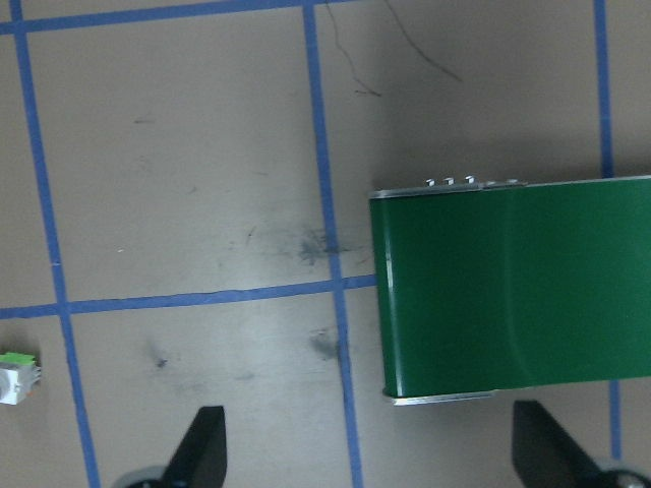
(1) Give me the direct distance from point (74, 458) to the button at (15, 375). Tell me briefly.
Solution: Roughly 4.0 in in a straight line.
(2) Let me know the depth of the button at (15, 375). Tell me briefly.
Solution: Around 15.2 in.
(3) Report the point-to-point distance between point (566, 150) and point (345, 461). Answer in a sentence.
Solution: The distance is about 13.3 in.
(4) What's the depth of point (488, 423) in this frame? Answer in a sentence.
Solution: I'd say 16.9 in.
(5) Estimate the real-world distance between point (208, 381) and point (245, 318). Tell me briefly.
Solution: Around 2.7 in.
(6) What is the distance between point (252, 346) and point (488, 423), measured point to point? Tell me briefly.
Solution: Estimated: 8.9 in.
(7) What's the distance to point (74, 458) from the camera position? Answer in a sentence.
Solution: I'd estimate 16.9 in.
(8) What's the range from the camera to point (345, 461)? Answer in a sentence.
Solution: The camera is 17.0 in from point (345, 461).
